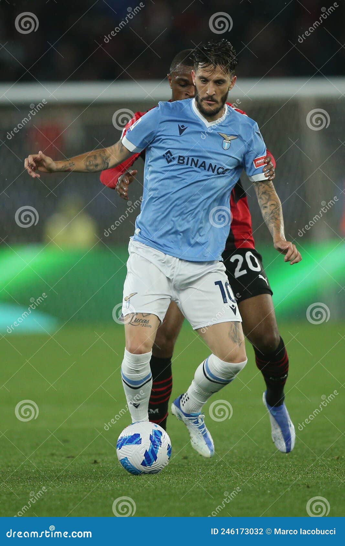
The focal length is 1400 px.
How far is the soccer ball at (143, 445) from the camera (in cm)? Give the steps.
Edge pixels: (115, 448), (171, 448)
True size ~ 27.5 cm
Size in the image = 171 - 115 = 56 px
Distance = focal length * true size / size in the image = 1400 * 27.5 / 56 = 687.5 cm
